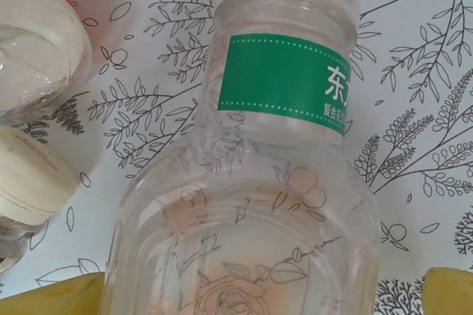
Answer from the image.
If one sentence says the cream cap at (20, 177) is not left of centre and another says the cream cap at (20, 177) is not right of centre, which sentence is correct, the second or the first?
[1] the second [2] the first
[1]
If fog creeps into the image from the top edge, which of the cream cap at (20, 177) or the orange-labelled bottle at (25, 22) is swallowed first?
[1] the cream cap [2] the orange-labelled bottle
[2]
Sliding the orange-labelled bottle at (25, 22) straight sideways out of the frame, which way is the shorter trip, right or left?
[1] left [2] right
[1]
